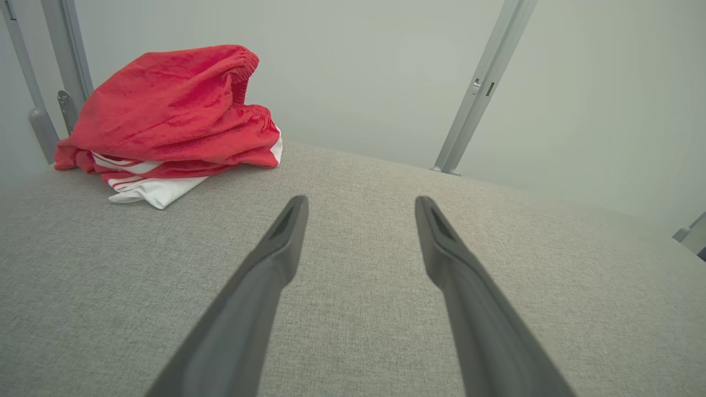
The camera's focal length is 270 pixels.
Point x=595, y=94 appears at a camera distance of 27.0 inches.
Point x=595, y=94 lies at a distance from point x=53, y=188 of about 41.9 inches.
The 3D distance between point x=237, y=49 and point x=151, y=360 comes to 12.7 inches.
Along the camera's viewing axis, point x=151, y=360 is 6.5 inches out.
The range from the camera to point x=368, y=286 is 9.4 inches.
Seen from the camera, point x=237, y=49 lies at a depth of 12.8 inches.
The range from the camera to point x=534, y=154 is 30.9 inches.
